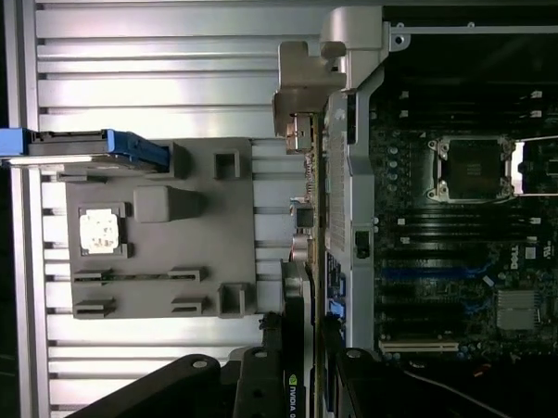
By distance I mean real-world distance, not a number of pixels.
point (206, 57) / point (94, 372) distance: 40.2 cm
line length point (3, 196) to point (107, 47): 116.8 cm
deeper of point (214, 379) and point (107, 47): point (107, 47)
point (3, 196) observed depth: 128.9 cm
viewer distance to point (498, 247): 40.6 cm
distance point (498, 247) to point (214, 379): 40.8 cm
